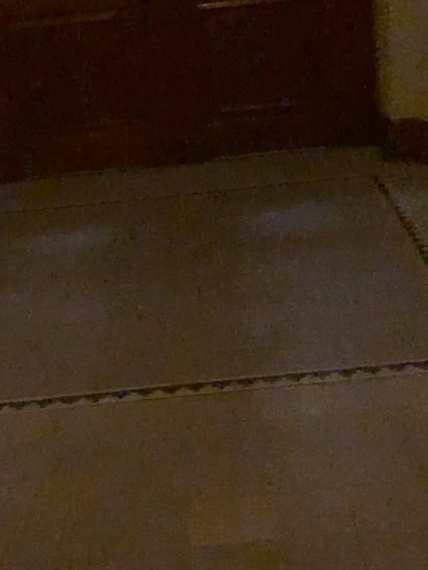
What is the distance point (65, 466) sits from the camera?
2903 millimetres

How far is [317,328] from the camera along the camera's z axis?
11.9ft

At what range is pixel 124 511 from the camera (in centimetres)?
266

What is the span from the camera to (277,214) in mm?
4913

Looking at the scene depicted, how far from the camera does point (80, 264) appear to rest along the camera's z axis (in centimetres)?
452

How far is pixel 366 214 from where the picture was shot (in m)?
4.77

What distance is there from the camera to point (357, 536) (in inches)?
97.3

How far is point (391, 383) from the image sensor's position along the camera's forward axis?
10.4 ft

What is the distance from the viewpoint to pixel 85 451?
2.97 metres

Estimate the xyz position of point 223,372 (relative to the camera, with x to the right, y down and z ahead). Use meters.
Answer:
(0.03, 0.28, 3.36)
